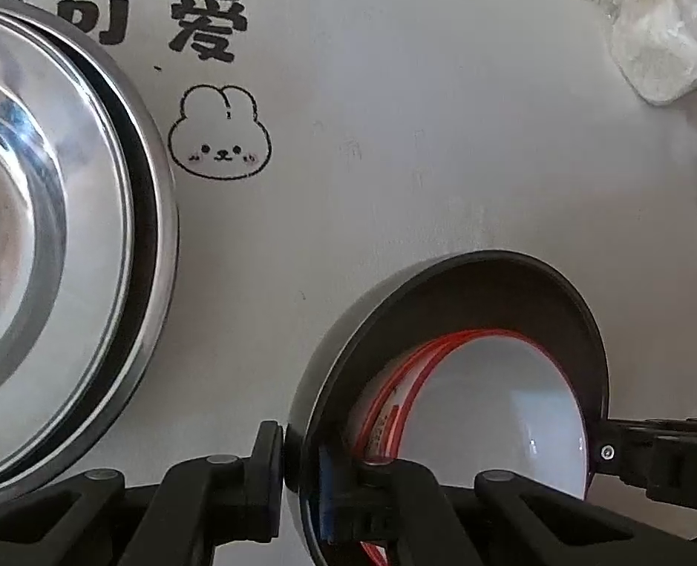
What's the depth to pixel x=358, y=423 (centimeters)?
roughly 14.1 centimeters
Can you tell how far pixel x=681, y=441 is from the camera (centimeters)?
roughly 13.7 centimeters
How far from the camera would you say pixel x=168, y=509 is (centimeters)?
roughly 7.9 centimeters
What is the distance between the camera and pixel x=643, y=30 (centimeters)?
roughly 30.7 centimeters
